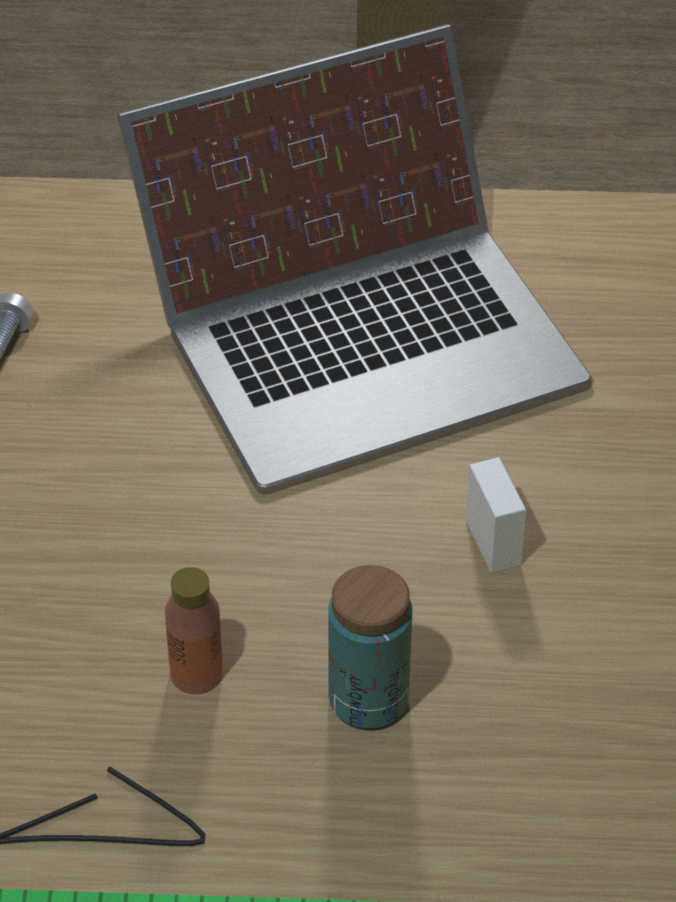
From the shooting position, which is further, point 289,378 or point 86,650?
point 289,378

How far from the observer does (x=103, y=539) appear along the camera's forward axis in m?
1.93

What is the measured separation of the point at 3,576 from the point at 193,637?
221mm

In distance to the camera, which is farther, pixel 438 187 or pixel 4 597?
pixel 438 187

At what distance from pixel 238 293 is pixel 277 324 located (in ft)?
0.16

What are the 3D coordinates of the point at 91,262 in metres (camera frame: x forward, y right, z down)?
(2.159, -0.236, -0.180)

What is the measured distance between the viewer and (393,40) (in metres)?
2.09

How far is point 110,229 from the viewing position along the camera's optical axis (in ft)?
7.19

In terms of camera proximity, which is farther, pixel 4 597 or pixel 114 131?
pixel 114 131

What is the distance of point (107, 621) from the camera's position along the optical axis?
73.47 inches

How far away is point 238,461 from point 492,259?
0.34 metres

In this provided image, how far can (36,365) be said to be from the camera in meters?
2.07

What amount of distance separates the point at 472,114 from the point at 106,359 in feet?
5.98

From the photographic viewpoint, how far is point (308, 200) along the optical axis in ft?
6.89

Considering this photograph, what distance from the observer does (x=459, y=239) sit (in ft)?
7.10

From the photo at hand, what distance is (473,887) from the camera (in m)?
1.70

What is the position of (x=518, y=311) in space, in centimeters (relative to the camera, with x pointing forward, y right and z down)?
(209.8, 16.8, -13.0)
